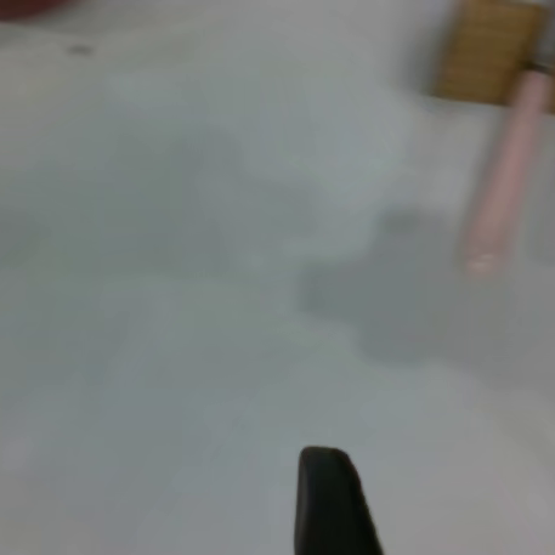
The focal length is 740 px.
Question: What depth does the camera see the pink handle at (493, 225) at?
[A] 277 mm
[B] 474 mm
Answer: A

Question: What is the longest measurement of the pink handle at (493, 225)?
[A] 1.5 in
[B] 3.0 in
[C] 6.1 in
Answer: B

